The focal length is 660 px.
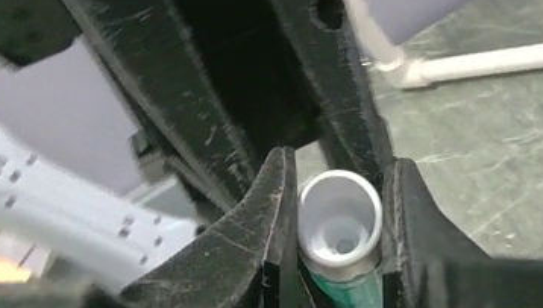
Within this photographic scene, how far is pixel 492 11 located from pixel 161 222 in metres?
0.449

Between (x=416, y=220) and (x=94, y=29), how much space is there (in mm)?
91

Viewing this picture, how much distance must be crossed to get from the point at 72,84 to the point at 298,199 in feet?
2.415

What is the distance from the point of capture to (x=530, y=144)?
2.034ft

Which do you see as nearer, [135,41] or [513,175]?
[135,41]

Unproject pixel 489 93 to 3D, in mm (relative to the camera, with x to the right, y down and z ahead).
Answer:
(235, -64, 684)

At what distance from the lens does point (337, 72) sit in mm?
160

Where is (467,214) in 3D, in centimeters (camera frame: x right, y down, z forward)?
(18.8, 5.9, 61.8)

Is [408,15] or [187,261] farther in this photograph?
[408,15]

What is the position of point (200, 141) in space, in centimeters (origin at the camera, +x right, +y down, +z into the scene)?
(-1.6, -0.3, 16.1)

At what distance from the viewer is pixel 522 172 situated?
1.998ft

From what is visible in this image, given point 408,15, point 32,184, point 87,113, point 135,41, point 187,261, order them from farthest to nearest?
point 87,113
point 408,15
point 32,184
point 135,41
point 187,261

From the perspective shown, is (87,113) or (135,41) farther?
(87,113)

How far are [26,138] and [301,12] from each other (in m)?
0.759

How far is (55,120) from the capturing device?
33.24 inches

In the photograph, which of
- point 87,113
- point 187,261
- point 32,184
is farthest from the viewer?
point 87,113

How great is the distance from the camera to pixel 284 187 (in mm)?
124

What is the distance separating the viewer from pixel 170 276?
0.086 metres

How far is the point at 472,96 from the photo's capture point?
69.4cm

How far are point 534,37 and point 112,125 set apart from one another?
52.3cm

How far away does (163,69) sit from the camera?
159 mm

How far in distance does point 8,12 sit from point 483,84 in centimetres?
53.5

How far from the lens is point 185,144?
16.1cm
